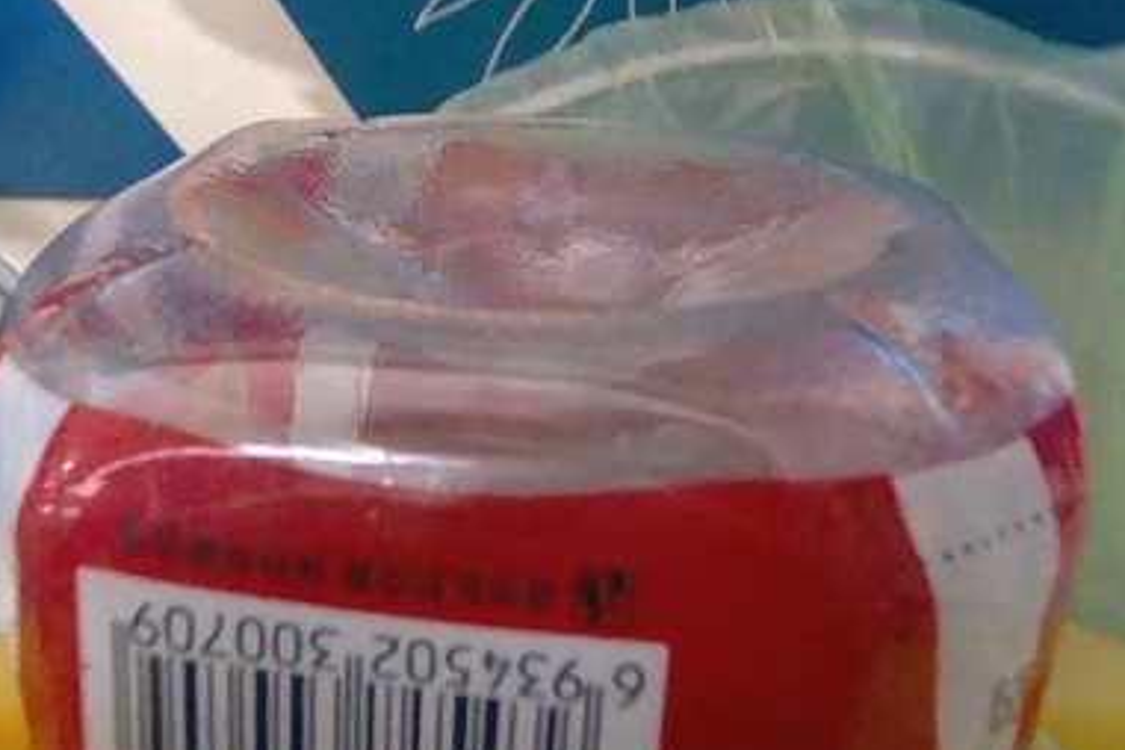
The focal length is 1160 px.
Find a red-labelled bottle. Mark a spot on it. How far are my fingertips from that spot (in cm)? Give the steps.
Where the fingertips would meet: pixel (551, 639), depth ≈ 9.4 cm
Red-labelled bottle: pixel (550, 527), depth ≈ 4.9 cm
Ahead = object depth − fingertip depth = 4.9 − 9.4 = -4.5 cm
Right of the fingertips ≈ -0.1 cm
Down from the fingertips ≈ -2.1 cm
Distance = √(ahead² + right² + down²) = √((-4.5)² + (-0.1)² + (-2.1)²) = 5.0 cm
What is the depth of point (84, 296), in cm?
6.3
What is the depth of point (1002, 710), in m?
0.055
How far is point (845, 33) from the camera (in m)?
0.259
